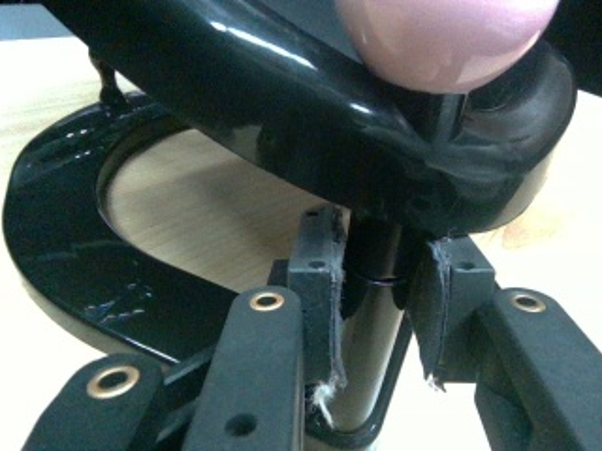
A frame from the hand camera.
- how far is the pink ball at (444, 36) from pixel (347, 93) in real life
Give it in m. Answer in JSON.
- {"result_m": 0.018}
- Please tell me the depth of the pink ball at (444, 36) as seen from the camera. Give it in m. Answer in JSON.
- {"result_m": 0.053}
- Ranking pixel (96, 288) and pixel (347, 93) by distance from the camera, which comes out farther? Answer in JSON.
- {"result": "pixel (96, 288)"}
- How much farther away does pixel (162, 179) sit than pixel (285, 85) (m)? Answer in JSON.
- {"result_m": 0.183}
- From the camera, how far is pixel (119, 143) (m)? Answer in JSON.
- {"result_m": 0.252}
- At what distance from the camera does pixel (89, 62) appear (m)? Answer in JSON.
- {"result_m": 0.401}
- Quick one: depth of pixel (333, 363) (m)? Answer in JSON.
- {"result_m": 0.080}
